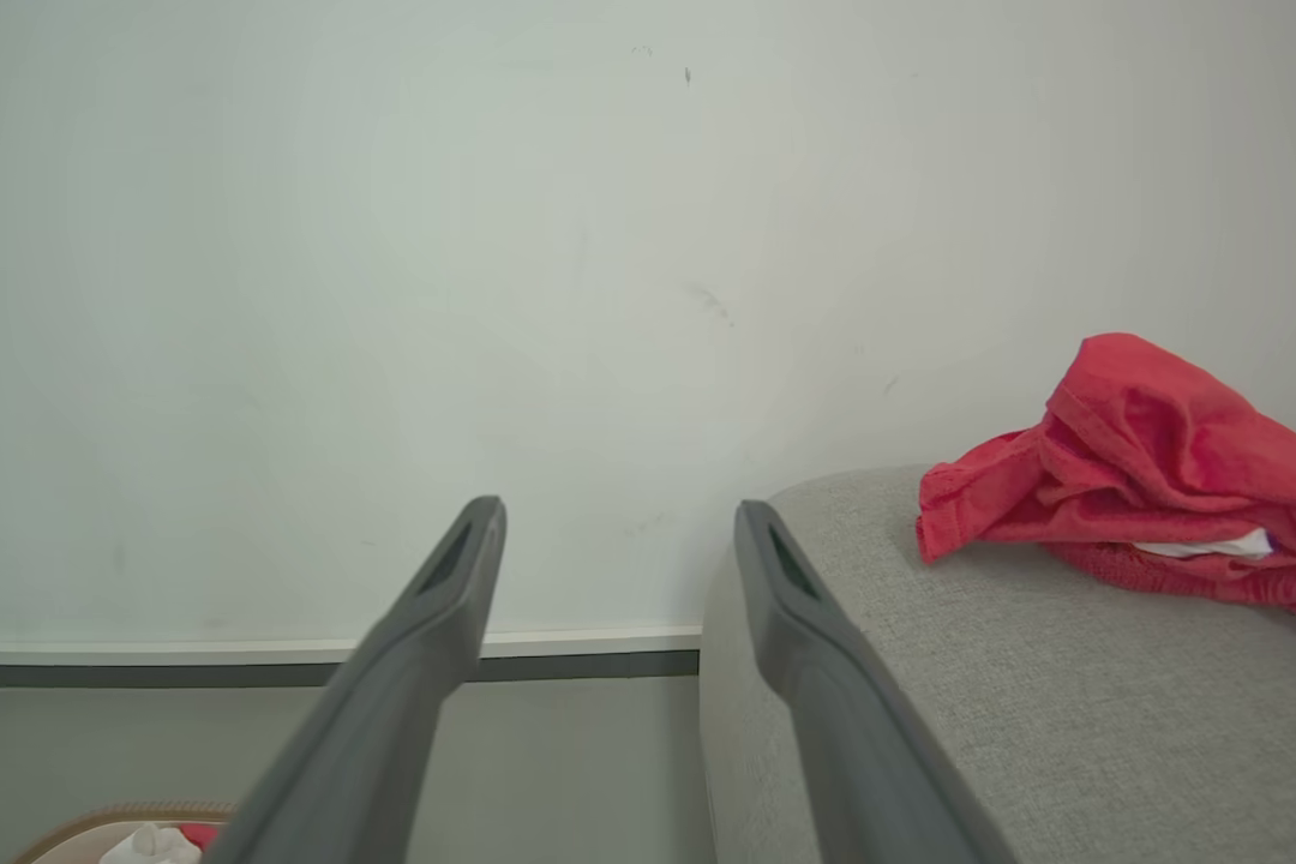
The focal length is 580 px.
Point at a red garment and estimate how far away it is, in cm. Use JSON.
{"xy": [1155, 463], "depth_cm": 23.0}
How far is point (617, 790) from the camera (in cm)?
58.1
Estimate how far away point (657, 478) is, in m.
0.575
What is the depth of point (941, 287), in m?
0.485
